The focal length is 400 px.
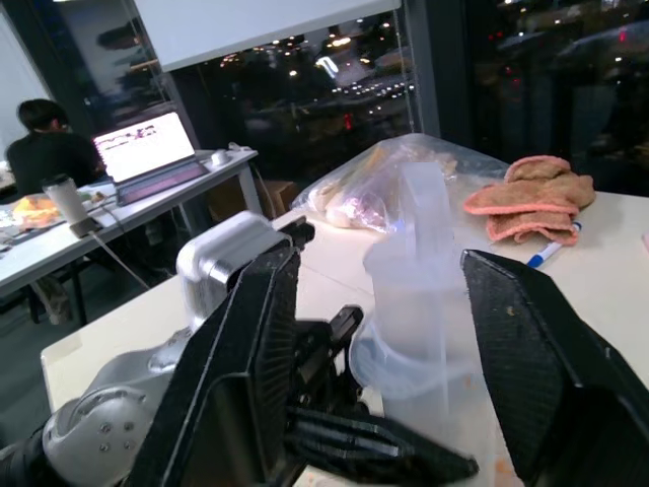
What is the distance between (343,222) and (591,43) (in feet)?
2.560

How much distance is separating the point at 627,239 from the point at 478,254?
0.548m

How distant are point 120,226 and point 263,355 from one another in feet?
4.131

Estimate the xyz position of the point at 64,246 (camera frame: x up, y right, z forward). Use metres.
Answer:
(-0.010, -0.704, 1.106)

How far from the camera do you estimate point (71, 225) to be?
3.770 ft

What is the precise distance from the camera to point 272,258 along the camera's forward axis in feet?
0.288

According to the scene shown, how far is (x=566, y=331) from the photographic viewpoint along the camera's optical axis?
6.4cm

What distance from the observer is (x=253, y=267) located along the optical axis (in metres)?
0.083

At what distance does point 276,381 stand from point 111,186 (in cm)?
162.1

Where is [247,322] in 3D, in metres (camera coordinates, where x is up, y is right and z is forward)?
(-0.014, -0.012, 0.069)

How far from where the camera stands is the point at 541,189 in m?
0.566

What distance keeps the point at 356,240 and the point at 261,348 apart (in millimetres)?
643

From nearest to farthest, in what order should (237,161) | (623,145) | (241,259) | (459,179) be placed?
1. (241,259)
2. (459,179)
3. (623,145)
4. (237,161)

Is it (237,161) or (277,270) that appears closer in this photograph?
(277,270)

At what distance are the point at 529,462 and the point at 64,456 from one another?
0.720ft

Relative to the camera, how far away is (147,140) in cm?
139.8

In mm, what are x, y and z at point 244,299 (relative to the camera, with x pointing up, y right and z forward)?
(-10, -14, 73)

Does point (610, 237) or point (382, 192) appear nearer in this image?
point (610, 237)

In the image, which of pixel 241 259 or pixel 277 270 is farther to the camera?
pixel 241 259

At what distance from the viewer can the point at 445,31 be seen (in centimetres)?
106.6

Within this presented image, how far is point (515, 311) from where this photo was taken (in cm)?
7.3

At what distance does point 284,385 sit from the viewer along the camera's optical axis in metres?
0.074

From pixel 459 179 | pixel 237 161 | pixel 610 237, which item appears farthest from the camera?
pixel 237 161
